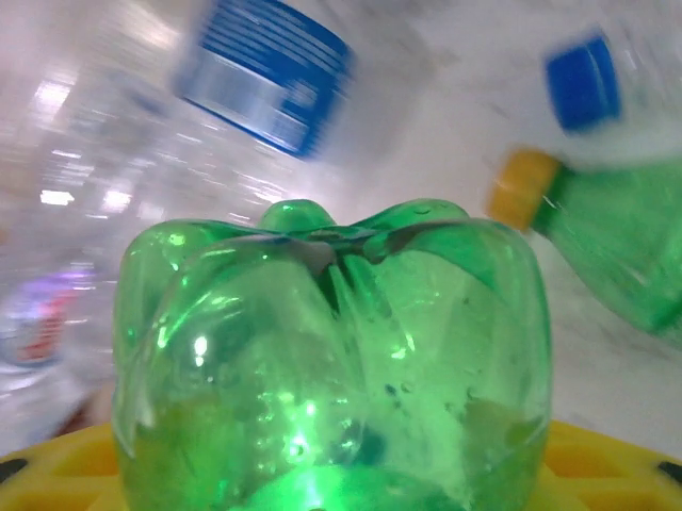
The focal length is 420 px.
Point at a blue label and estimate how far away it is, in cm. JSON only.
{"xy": [266, 68], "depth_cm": 14.7}
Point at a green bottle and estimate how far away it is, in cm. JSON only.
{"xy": [612, 220], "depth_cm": 12.9}
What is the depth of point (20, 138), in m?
0.203
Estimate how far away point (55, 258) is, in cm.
20.0
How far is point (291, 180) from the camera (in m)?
0.209
